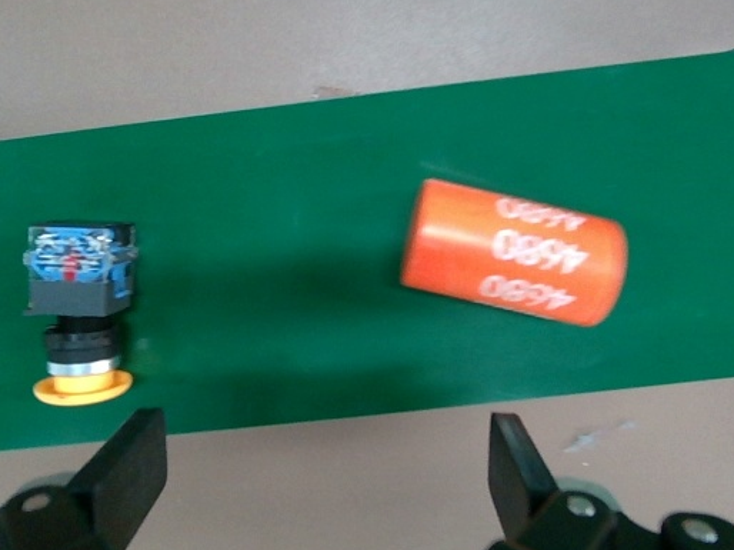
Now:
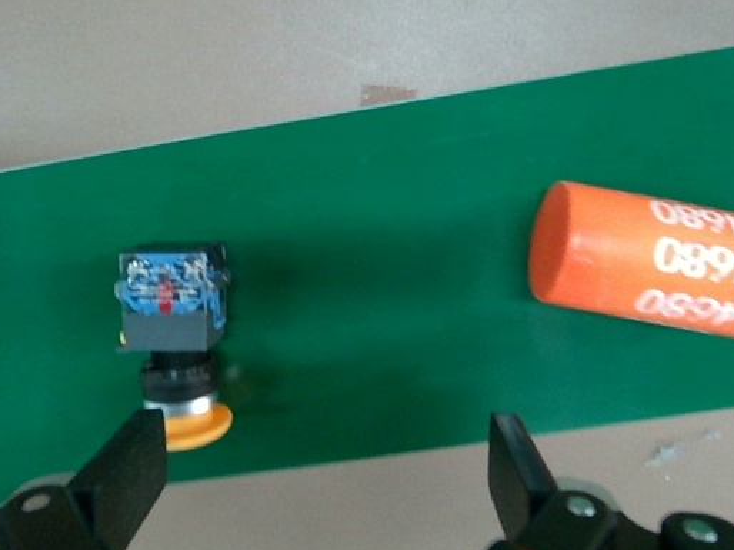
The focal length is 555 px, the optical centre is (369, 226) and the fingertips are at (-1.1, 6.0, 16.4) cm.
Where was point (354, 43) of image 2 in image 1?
[307, 47]
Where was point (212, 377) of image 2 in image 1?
[112, 343]
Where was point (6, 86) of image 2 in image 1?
out of view
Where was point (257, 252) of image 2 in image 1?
[168, 232]
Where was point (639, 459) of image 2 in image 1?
[559, 445]
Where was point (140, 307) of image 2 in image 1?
[46, 275]
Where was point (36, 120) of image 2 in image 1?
[10, 103]
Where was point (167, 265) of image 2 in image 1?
[73, 237]
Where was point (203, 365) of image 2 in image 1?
[103, 330]
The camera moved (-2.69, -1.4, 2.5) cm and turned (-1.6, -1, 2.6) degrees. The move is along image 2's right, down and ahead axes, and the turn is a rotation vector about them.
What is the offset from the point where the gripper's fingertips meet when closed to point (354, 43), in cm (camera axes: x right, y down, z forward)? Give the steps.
Match in image 1: (307, 47)
Lens distortion: small
Corrected for the turn = (307, 47) rotated by (1.6, 1, -2.6) degrees = (308, 33)
Disparity in x = 308 − 354 = -46 px
Pixels from centre = 308 − 369 = -61 px
Depth = (focal length × move right − pixels from centre × move ahead) ÷ disparity = (555 × (-2.69) − (-61) × 2.5) ÷ (-46) = (-1492.95 − (-152.5)) ÷ (-46) = -1340.45 ÷ (-46) = 29.1 cm
Right of the camera = (x − centre x) × depth ÷ focal length = (354 − 369) × 29.1 ÷ 555 = -0.8 cm
Down from the camera = (y − centre y) × depth ÷ focal length = (43 − 226) × 29.1 ÷ 555 = -9.6 cm
From the fingertips = (right, down, depth) − fingertips = (-0.8, -9.6, 29.1) − (-1.1, 6.0, 16.4) = (0.3, -15.6, 12.7) cm
If I closed now, would that point be between the fingertips? no
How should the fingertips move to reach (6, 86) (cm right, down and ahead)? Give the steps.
Match in image 1: out of view, so can't triangulate
Depth by eye ≈ 29.4 cm
Right of the camera ≈ -19.5 cm
Down from the camera ≈ -7.5 cm
From the fingertips = (right, down, depth) − fingertips = (-19.5, -7.5, 29.4) − (-1.1, 6.0, 16.4) = (-18.4, -13.5, 13.0) cm
If I closed now, would that point be between the fingertips? no
